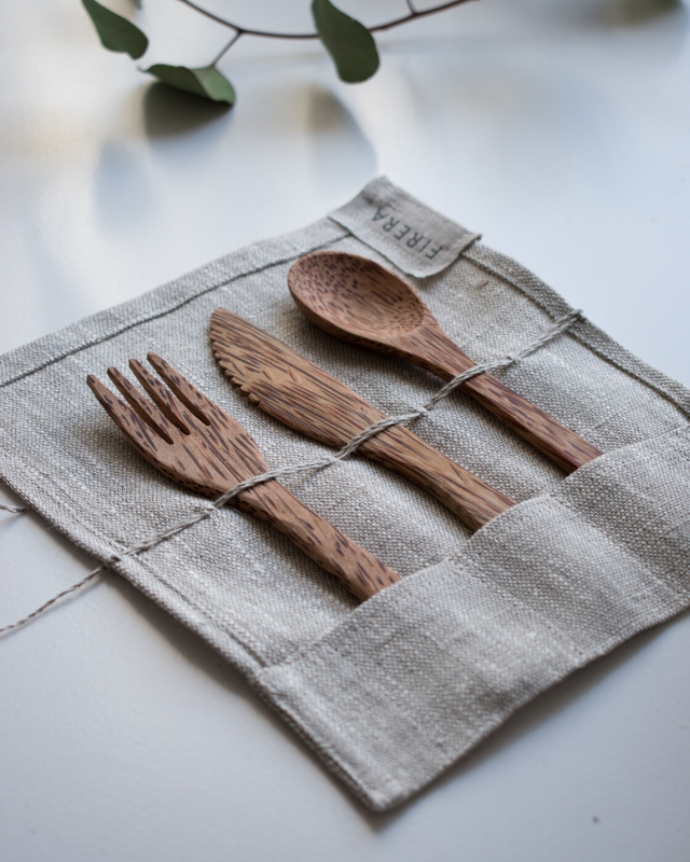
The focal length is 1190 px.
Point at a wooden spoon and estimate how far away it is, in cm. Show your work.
Pixel: (417, 339)
Endpoints: (299, 260), (590, 460)
Apparent span = √((590 - 299)² + (460 - 260)²) = 353 px
Actual span ≈ 12.3 cm
Depth = focal length · actual span / apparent span = 1190 · 12.3 / 353 = 41.5 cm
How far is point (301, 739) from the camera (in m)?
0.322
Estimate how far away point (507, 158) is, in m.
0.526
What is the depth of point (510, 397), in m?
0.390
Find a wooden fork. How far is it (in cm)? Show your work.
Pixel: (224, 466)
Endpoints: (88, 375), (382, 588)
Apparent span = √((382 - 88)² + (588 - 375)²) = 363 px
Actual span ≈ 11.3 cm
Depth = focal length · actual span / apparent span = 1190 · 11.3 / 363 = 37.0 cm
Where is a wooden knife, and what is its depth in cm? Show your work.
Pixel: (342, 416)
Endpoints: (210, 332), (499, 513)
Apparent span = √((499 - 210)² + (513 - 332)²) = 341 px
Actual span ≈ 11.1 cm
Depth = focal length · actual span / apparent span = 1190 · 11.1 / 341 = 38.7 cm
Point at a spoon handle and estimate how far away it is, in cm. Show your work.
Pixel: (512, 408)
Endpoints: (406, 355), (588, 462)
Apparent span = √((588 - 406)² + (462 - 355)²) = 211 px
Actual span ≈ 6.8 cm
Depth = focal length · actual span / apparent span = 1190 · 6.8 / 211 = 38.4 cm
